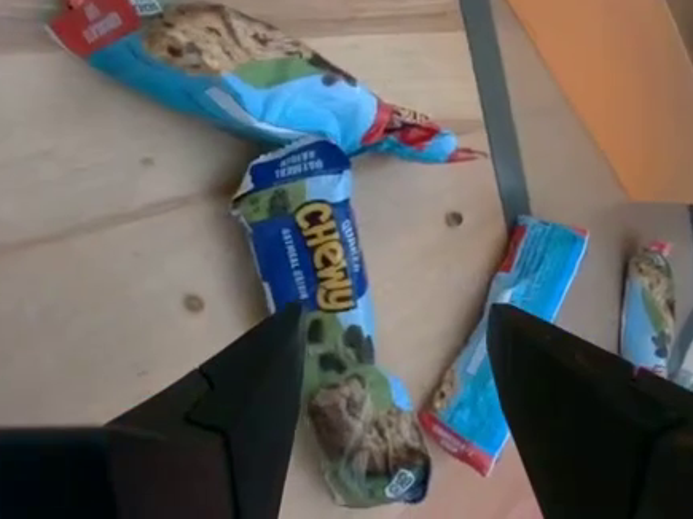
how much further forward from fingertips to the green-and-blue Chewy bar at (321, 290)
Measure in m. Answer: 0.042 m
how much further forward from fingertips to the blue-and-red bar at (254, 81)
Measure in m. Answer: 0.048 m
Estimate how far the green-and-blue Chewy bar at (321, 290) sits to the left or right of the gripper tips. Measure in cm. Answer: left 1.9 cm
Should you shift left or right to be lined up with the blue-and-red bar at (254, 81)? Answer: left
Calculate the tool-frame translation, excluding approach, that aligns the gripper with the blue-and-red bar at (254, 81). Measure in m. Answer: left 0.036 m; up 0.046 m
